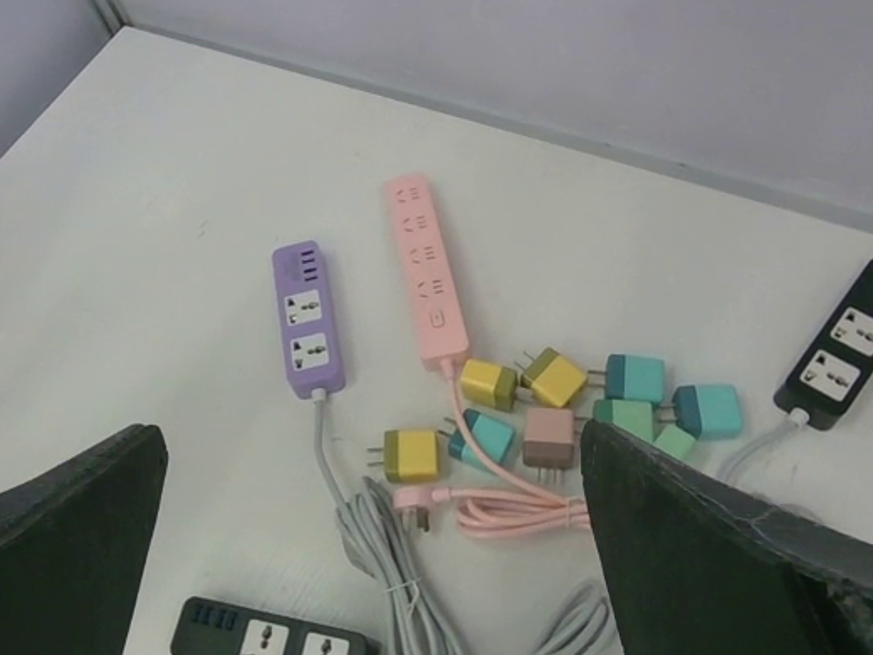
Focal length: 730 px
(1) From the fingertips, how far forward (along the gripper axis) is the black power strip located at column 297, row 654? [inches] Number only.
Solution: 3.4
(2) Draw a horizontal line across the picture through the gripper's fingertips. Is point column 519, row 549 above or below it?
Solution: below
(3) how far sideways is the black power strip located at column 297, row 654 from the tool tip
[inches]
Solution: left by 2.2
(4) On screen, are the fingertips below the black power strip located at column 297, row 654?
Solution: no
